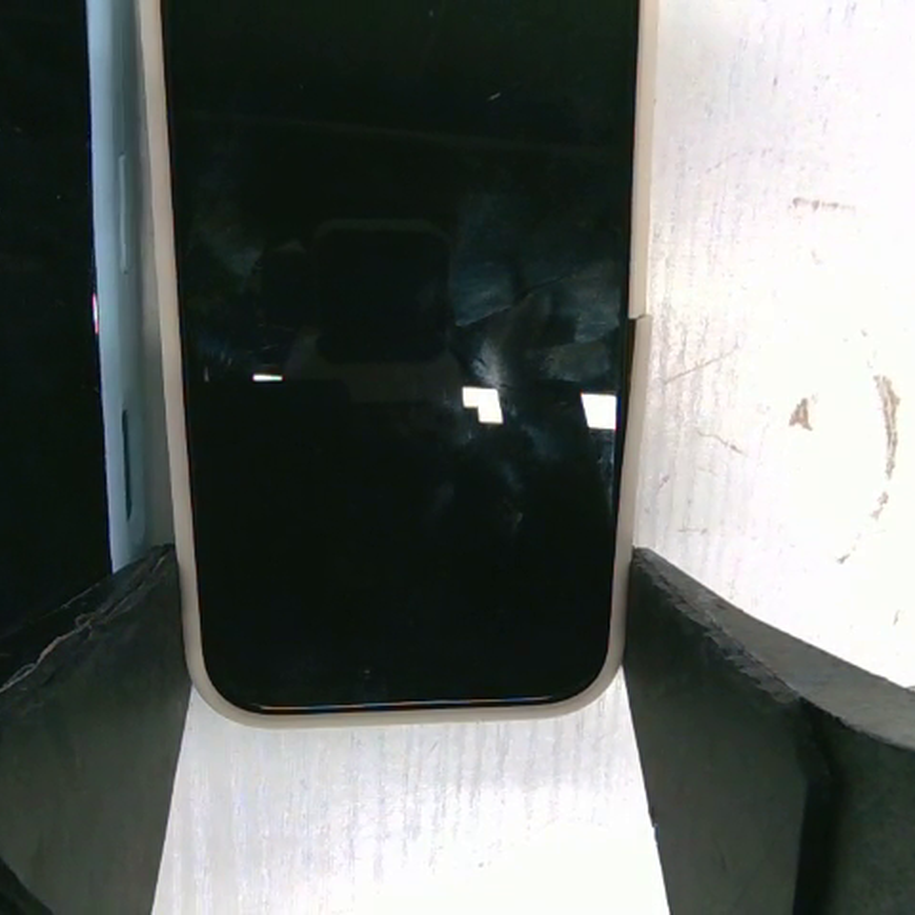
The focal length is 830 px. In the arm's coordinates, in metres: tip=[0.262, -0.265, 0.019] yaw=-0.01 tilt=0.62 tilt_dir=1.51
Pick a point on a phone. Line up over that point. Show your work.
Phone: at (399, 147)
Where the gripper would land: (411, 568)
Gap right in the image ≈ -0.002 m
Gap up in the image ≈ 0.070 m
Image right, in the arm's axes = (cos(yaw), sin(yaw)) = (cos(-0.01), sin(-0.01)) = (1.000, -0.010)
Image up, in the arm's axes = (-sin(yaw), cos(yaw)) = (0.010, 1.000)
Move = gap right * image right + gap up * image up = -0.002 * (1.000, -0.010) + 0.070 * (0.010, 1.000) = (-0.001, 0.070) m
Goal = tip + move = (0.262, -0.265) + (-0.001, 0.070) = (0.261, -0.195) m
Length of the move = sqrt((-0.001)^2 + 0.070^2) = 0.070 m
Already lined up (within 0.02 m)? 0.070 >= 0.02, so no
